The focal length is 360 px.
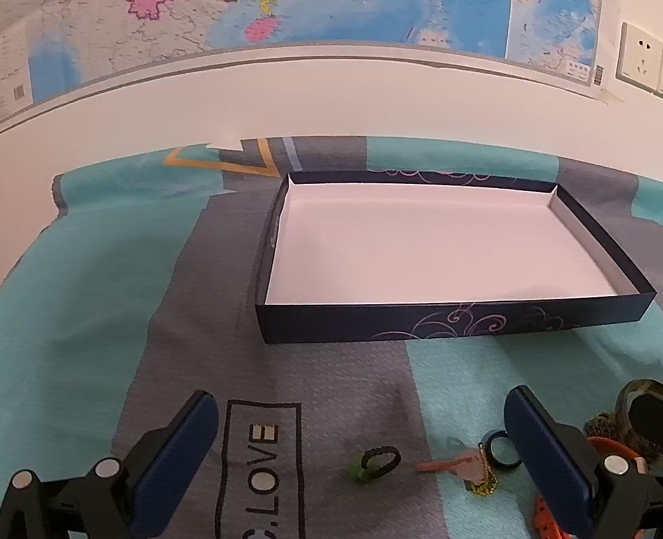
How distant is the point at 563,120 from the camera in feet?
1.192

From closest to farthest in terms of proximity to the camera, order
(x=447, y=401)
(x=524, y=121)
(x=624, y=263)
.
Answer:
(x=447, y=401), (x=624, y=263), (x=524, y=121)

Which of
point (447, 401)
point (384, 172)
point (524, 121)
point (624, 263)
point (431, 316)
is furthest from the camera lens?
point (524, 121)

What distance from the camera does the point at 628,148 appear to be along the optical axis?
369 mm

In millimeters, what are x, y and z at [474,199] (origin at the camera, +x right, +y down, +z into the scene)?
(147, -75, 345)

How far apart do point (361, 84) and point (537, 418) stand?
37.6 centimetres

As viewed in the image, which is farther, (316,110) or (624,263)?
(316,110)

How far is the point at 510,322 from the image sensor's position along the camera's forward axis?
20.2cm

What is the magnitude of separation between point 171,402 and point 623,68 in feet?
2.002

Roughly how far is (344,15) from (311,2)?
39mm

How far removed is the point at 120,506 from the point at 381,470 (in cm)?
12.1

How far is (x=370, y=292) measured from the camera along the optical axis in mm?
243

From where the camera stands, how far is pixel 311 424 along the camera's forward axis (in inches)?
6.62

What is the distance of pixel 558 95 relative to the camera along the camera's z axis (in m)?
0.345

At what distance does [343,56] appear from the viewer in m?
0.341

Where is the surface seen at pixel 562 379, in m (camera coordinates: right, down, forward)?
(0.142, 0.067, 0.178)

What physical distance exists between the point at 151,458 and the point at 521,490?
0.160 metres

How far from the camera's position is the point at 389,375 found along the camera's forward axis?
0.191m

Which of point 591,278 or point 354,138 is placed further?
point 354,138

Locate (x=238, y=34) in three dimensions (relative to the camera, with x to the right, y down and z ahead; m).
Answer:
(-0.108, -0.260, 0.322)

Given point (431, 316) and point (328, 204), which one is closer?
point (431, 316)

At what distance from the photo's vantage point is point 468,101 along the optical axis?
0.365 m

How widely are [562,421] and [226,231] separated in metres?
0.297
